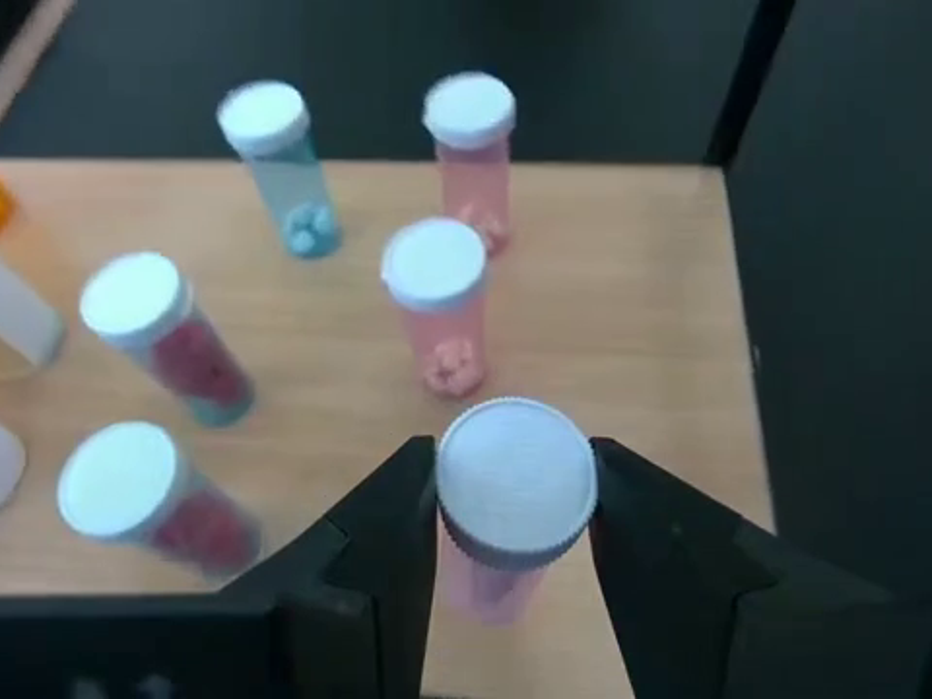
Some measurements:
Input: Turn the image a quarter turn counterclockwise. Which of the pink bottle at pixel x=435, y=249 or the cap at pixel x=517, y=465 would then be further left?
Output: the pink bottle
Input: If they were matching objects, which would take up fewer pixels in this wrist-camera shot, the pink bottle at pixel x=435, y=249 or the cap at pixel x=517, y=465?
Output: the pink bottle
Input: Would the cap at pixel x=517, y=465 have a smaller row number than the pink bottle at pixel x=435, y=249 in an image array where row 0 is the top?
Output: no
